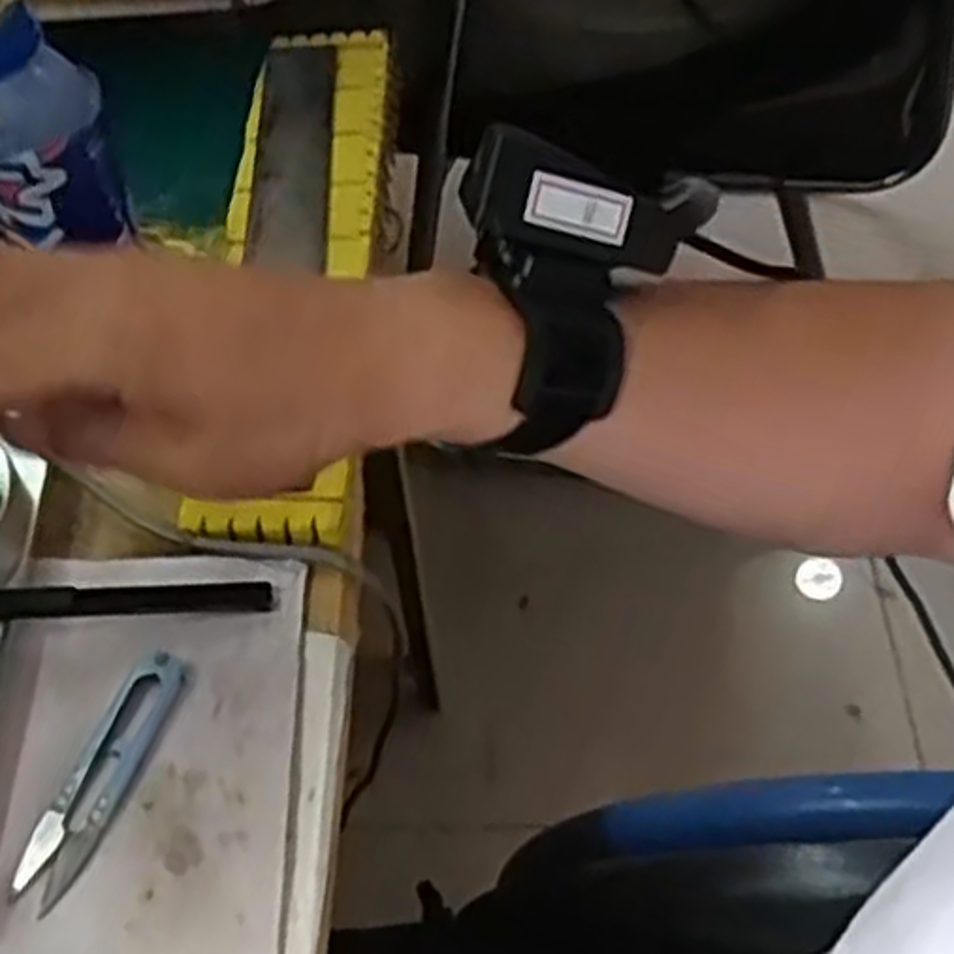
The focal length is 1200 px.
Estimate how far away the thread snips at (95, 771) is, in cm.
43.9
